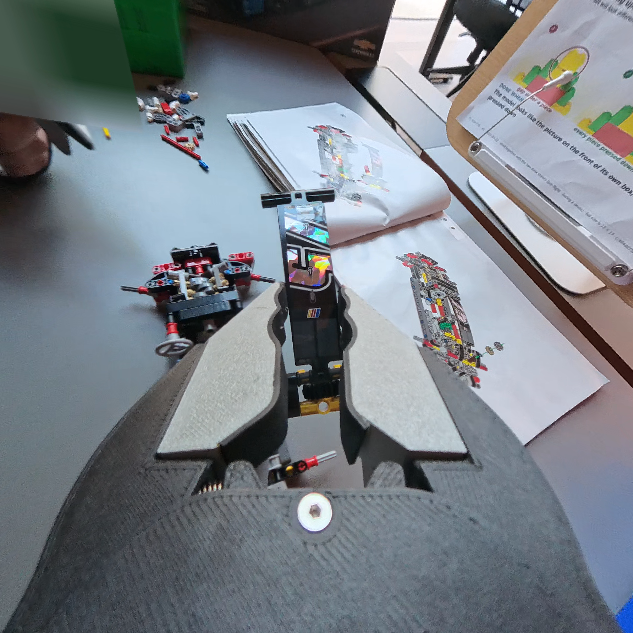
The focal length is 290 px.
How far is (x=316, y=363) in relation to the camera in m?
0.14

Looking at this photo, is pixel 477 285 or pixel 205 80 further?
pixel 205 80

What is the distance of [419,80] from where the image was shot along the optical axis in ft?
1.88

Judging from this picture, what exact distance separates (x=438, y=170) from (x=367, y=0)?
1.161 feet

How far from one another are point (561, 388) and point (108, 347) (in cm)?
41.2

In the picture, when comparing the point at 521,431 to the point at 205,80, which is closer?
the point at 521,431

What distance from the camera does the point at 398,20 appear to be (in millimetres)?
2779

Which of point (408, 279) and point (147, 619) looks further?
point (408, 279)

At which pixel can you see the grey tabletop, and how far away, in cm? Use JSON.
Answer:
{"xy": [83, 380], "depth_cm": 21.8}

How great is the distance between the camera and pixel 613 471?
252mm

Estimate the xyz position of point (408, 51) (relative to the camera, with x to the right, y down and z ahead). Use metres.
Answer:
(0.793, -2.282, 2.463)

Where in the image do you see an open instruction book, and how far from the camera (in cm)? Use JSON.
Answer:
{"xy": [341, 166], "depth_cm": 35.9}

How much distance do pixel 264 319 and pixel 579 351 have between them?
36.5cm

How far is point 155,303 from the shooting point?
0.848ft

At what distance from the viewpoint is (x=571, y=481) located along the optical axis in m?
0.24

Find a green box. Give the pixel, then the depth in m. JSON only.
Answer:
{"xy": [150, 23], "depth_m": 0.376}

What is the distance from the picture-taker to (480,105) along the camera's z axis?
0.33 metres

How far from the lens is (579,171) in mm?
286

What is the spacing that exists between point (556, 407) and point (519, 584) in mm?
300

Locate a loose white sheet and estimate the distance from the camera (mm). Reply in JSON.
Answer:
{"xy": [489, 380], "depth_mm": 271}

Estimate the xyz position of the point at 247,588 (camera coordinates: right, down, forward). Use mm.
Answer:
(-10, 39, 41)

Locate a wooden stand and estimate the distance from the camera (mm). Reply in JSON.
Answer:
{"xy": [467, 97], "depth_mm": 344}

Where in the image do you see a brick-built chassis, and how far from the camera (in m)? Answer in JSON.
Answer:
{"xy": [194, 285], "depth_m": 0.238}
